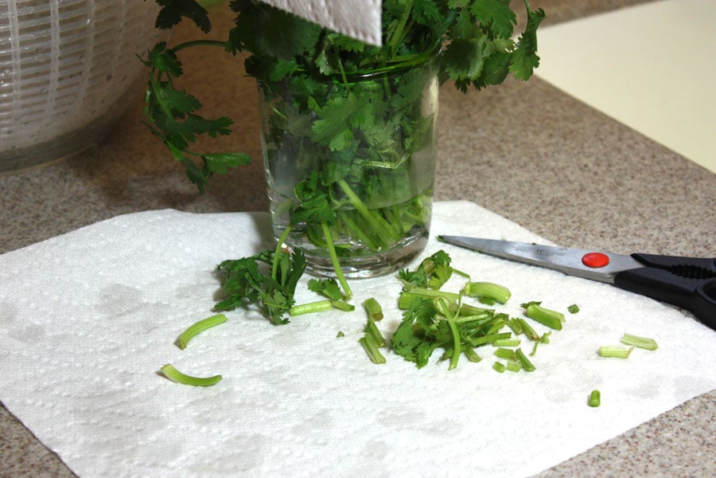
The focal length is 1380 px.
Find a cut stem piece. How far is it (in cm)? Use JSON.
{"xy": [188, 378], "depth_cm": 61.9}
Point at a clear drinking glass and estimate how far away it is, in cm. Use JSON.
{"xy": [352, 165], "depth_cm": 64.2}
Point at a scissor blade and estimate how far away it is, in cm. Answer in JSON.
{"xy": [551, 256], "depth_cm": 68.7}
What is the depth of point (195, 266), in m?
0.700
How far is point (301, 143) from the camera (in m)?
0.644
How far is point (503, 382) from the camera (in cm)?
61.8
